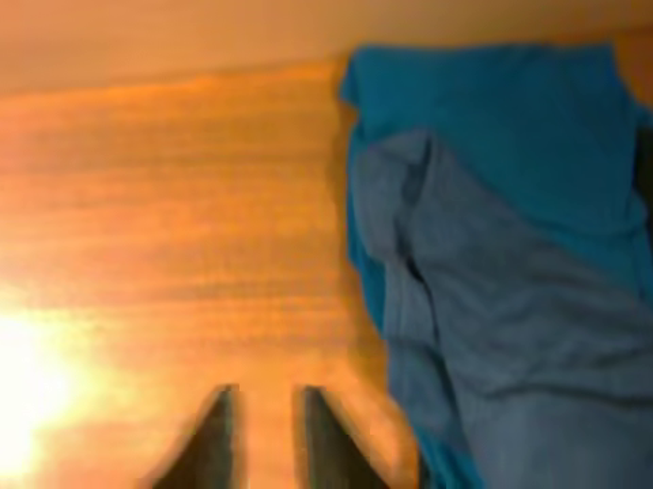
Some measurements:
Operator: What lateral direction should the gripper take to approach the garment located at x=580, y=402?
Robot: Right.
Operator: Right or left: which way would the blue cloth located at x=529, y=107 need to move to be horizontally centred in the frame?
Robot: Left.
Operator: To place the garment located at x=580, y=402 at the blue cloth located at x=529, y=107, would a person move it down or up in the picture?
Robot: Up.
Operator: Will moving the gripper forward by 10 in undershoot the blue cloth located at x=529, y=107 at the fingertips? Answer yes or no.
Robot: Yes.
